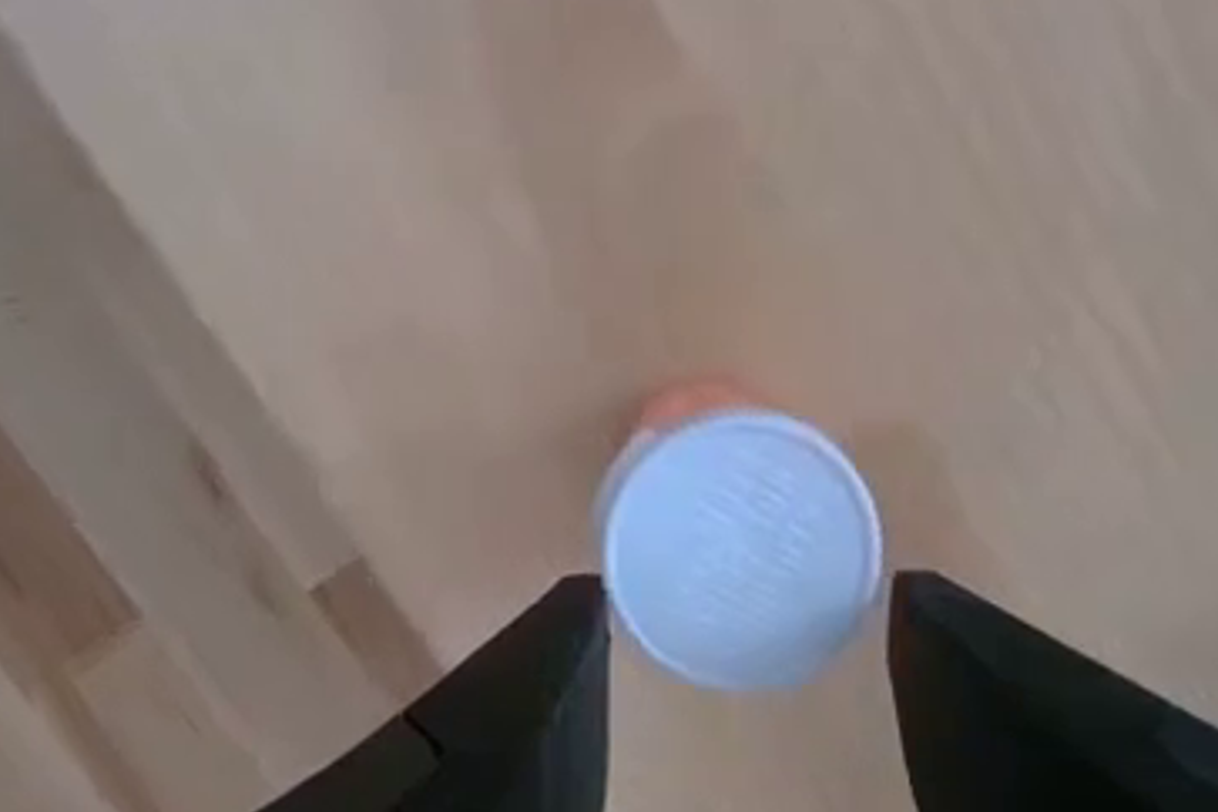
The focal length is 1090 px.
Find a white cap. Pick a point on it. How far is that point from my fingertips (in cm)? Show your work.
Where the fingertips would meet: at (768, 620), depth ≈ 10.9 cm
White cap: at (733, 508), depth ≈ 9.8 cm
Ahead = object depth - fingertip depth = 9.8 - 10.9 = -1.1 cm
Right of the fingertips ≈ -0.4 cm
Down from the fingertips ≈ -1.2 cm
Distance = sqrt(ahead^2 + right^2 + down^2) = sqrt((-1.1)^2 + (-0.4)^2 + (-1.2)^2) = 1.7 cm
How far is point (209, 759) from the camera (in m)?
0.32
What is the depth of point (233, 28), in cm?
14.9
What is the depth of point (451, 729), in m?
0.07
